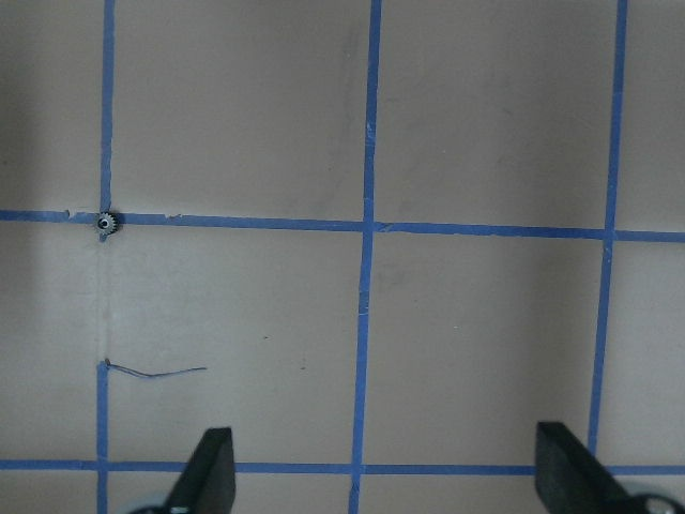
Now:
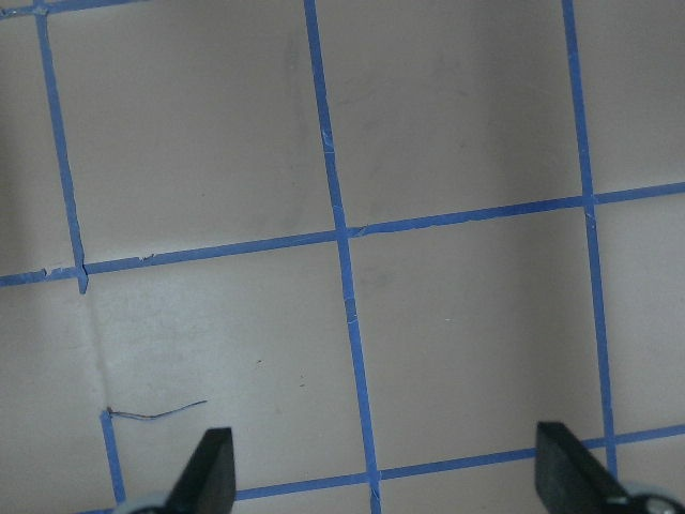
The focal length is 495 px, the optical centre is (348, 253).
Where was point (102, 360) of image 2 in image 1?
[109, 310]
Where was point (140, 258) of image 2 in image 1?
[166, 216]
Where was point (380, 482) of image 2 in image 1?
[362, 476]
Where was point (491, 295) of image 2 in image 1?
[501, 310]
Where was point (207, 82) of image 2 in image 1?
[263, 56]
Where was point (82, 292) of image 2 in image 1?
[102, 240]
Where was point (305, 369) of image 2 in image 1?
[309, 353]
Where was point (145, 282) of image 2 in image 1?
[166, 240]
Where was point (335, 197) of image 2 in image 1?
[368, 190]
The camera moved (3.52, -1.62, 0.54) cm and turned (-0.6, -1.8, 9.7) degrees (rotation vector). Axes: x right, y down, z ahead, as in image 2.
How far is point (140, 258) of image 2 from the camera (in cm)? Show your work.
Match in image 1: (166, 216)
Lens distortion: small
Without the rotation = (166, 216) rotated by (0.6, 1.8, -9.7) degrees = (179, 241)
Parallax in x = 179 - 140 = 39 px
Pixels from centre = 179 - 348 = -169 px
Depth = (focal length * move right - pixels from centre * move ahead) / parallax = (495 * 3.52 - (-169) * 0.54) / 39 = (1742.4 - (-91.26)) / 39 = 1833.66 / 39 = 47.0 cm
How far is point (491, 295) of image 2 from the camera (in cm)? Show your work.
Match in image 1: (501, 310)
Lens distortion: small
Without the rotation = (501, 310) rotated by (0.6, 1.8, -9.7) degrees = (525, 277)
Parallax in x = 525 - 491 = 34 px
Pixels from centre = 525 - 348 = 177 px
Depth = (focal length * move right - pixels from centre * move ahead) / parallax = (495 * 3.52 - 177 * 0.54) / 34 = (1742.4 - 95.58) / 34 = 1646.82 / 34 = 48.4 cm
